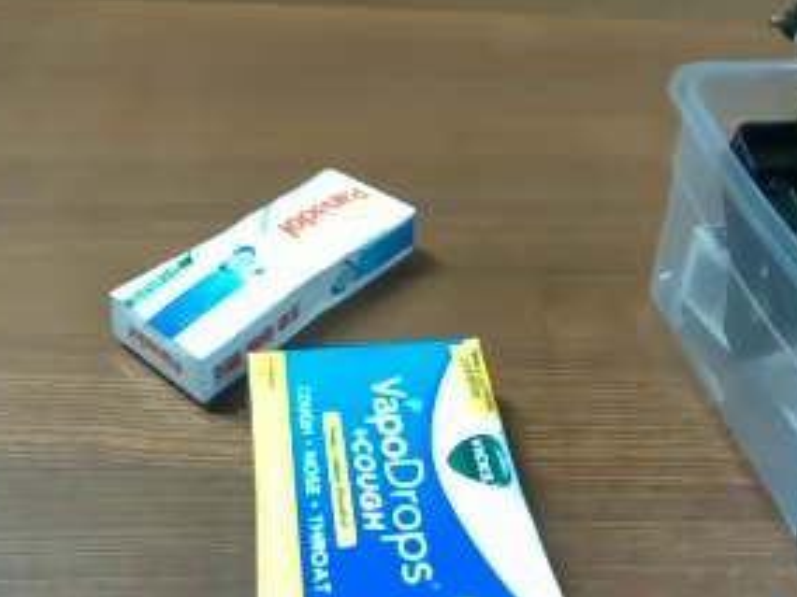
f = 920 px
the white carton at (234,295) aperture needed: 5cm
spatial distance the blue cough-lozenge box at (402,561) to the white carton at (234,295): 12cm
the blue cough-lozenge box at (402,561) vs the white carton at (234,295) nearer: The blue cough-lozenge box
